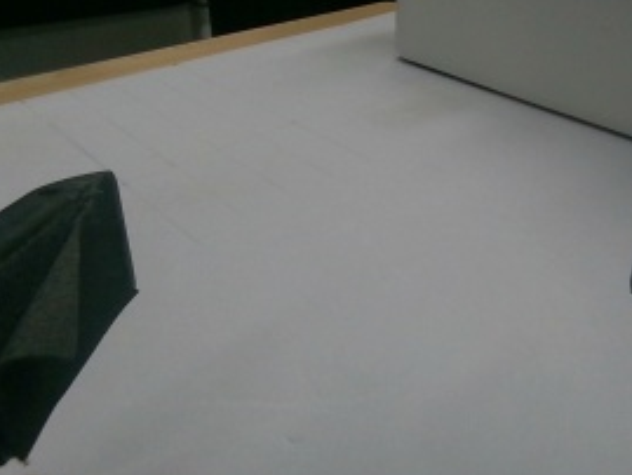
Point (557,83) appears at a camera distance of 0.35 m.
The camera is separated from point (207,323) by 0.21 m.
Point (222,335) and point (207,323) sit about 0.01 m from each other.
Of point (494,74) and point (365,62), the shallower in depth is point (494,74).
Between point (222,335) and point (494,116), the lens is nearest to point (222,335).
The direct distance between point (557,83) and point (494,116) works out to 0.05 m.
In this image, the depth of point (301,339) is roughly 0.20 m.
